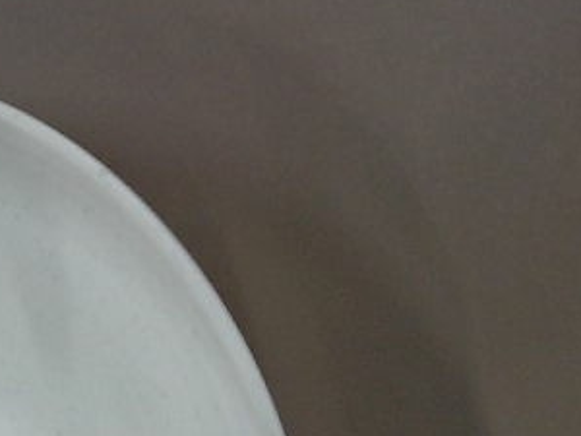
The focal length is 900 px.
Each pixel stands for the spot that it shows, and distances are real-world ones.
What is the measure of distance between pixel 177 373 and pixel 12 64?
3.20 inches

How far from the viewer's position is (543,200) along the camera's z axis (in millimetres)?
182

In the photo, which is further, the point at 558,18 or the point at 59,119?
the point at 59,119

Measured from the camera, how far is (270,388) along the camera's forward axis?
198 millimetres

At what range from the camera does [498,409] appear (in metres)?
0.19

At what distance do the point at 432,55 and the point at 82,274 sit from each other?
0.299ft

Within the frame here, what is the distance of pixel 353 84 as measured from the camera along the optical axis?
188 millimetres

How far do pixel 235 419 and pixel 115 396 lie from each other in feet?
0.10

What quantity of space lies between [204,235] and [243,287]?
0.56 inches

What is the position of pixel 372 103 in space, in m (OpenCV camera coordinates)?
(0.017, -0.024, 0.187)

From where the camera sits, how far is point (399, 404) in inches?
7.59

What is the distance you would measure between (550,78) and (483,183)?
2.4 centimetres

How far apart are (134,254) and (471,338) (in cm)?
7.3

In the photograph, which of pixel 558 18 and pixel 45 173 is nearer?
pixel 558 18

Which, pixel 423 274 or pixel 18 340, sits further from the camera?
pixel 18 340

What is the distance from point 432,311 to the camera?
0.621ft

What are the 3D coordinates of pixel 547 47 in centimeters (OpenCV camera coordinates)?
(5.0, -3.3, 17.9)

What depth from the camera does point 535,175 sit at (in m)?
0.18

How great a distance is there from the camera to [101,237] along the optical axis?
20.0 centimetres

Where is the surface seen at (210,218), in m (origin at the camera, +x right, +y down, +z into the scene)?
(-0.018, 0.000, 0.198)

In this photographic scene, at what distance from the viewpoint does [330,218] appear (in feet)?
0.63
